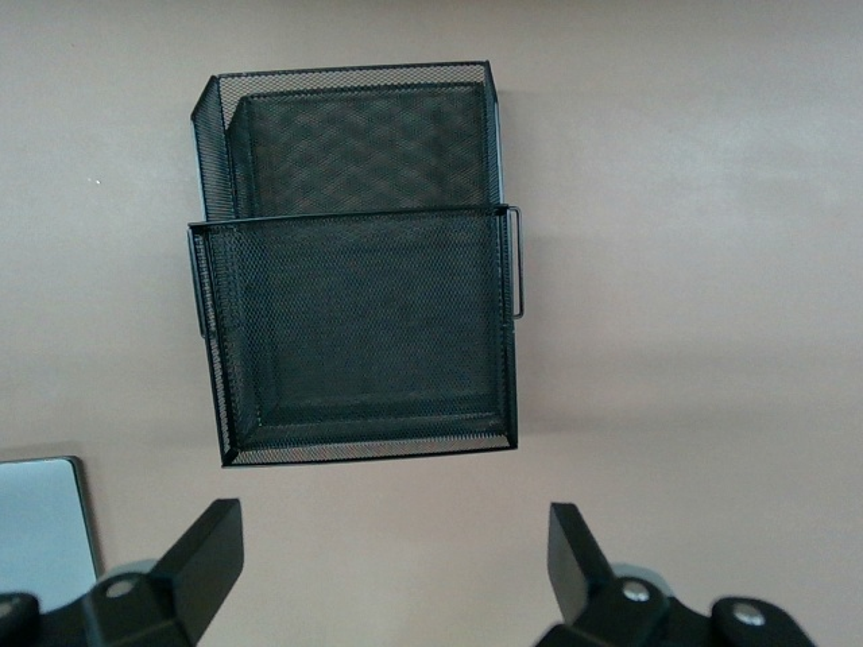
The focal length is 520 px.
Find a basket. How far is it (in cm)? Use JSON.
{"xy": [355, 245], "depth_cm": 54.5}
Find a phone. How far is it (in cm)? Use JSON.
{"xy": [49, 562], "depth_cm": 59.5}
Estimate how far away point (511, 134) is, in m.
0.54
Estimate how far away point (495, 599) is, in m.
0.62
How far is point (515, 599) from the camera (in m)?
0.62
